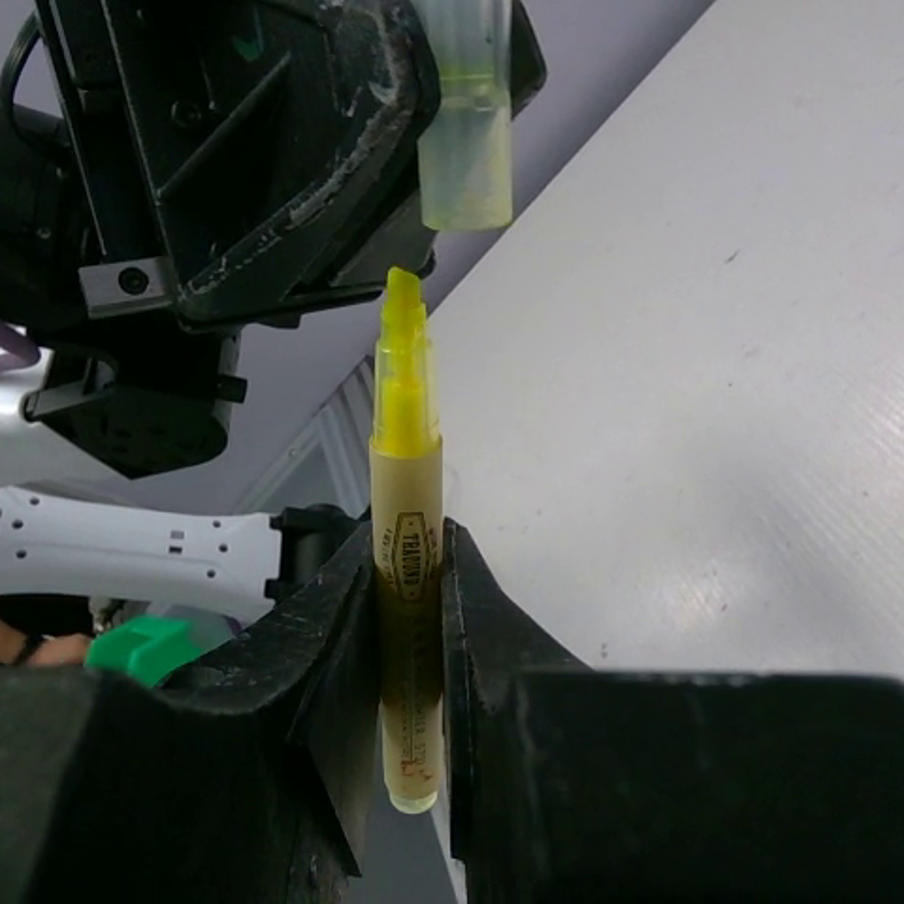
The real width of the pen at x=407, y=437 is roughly 1.0 centimeters.
